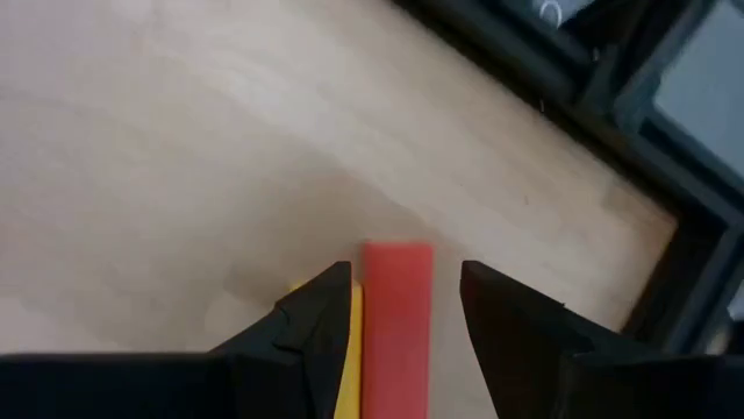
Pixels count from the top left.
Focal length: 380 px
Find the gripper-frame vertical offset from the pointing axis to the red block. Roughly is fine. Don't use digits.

Three centimetres down

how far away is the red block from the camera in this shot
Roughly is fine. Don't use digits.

Fourteen centimetres

